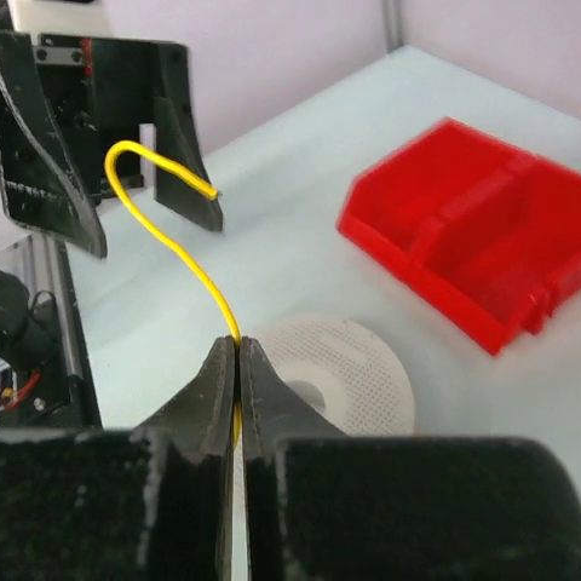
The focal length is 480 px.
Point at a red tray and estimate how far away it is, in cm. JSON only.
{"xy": [492, 230], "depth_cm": 50.1}
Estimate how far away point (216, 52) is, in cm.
78.1
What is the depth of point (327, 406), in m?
0.402
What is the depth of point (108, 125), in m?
0.294
